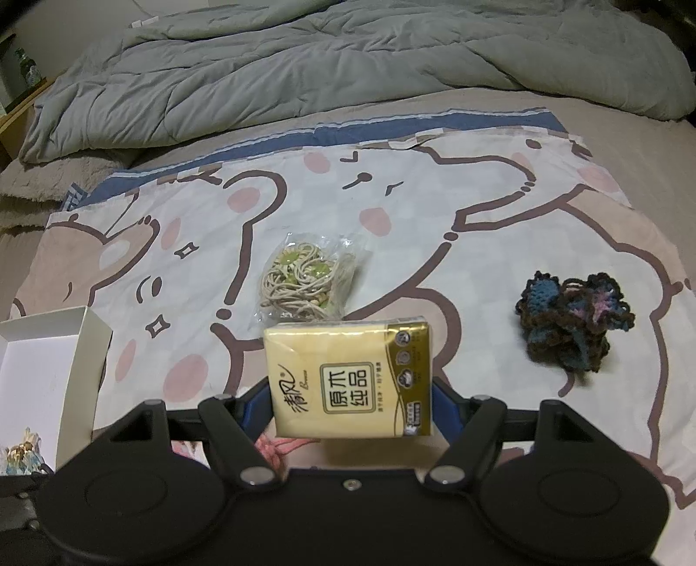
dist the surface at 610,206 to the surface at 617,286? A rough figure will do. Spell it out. nineteen centimetres
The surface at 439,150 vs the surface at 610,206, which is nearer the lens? the surface at 610,206
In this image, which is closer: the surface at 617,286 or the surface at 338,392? the surface at 338,392
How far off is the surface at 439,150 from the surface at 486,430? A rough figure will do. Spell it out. thirty-seven centimetres
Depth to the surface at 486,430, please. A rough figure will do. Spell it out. seven centimetres
